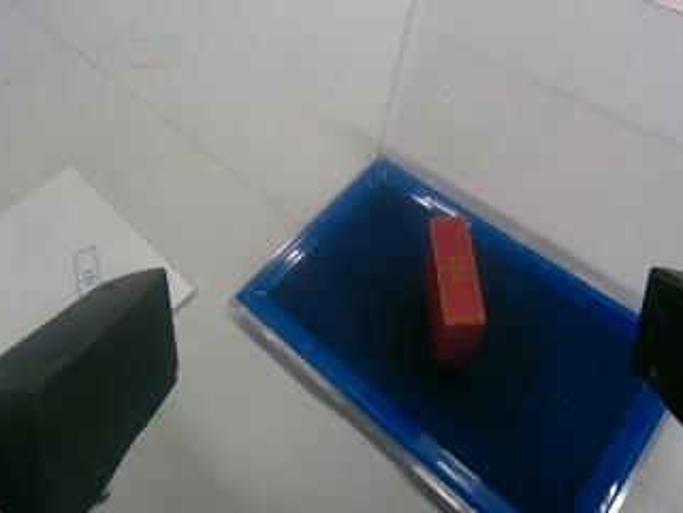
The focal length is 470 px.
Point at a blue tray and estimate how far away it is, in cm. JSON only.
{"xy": [521, 432], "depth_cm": 14.0}
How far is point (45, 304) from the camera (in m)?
0.19
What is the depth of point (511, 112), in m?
0.22
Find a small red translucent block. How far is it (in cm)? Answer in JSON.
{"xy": [453, 283], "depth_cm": 12.1}
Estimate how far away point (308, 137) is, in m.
0.23
